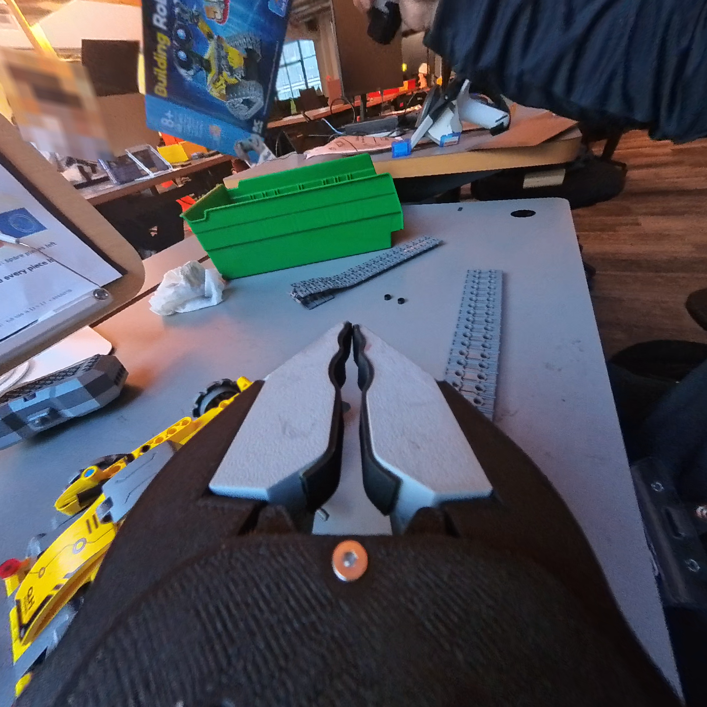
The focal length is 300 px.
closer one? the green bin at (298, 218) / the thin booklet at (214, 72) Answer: The thin booklet.
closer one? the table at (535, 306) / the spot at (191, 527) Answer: The spot at (191, 527).
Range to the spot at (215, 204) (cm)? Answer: 50.3 cm.
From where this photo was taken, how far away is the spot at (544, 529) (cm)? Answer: 5.8 cm.
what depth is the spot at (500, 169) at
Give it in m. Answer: 0.517 m.
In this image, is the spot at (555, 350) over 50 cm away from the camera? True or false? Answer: False.
